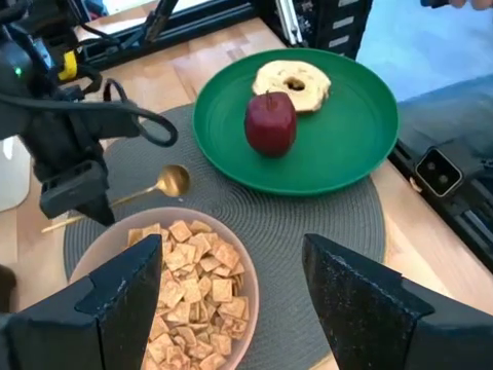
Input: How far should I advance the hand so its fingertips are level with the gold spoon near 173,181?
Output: 297 mm
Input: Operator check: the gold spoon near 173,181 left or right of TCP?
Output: Left
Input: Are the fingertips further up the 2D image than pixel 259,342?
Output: Yes
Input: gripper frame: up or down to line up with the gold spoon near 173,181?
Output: Down
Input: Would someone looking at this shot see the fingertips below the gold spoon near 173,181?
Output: Yes
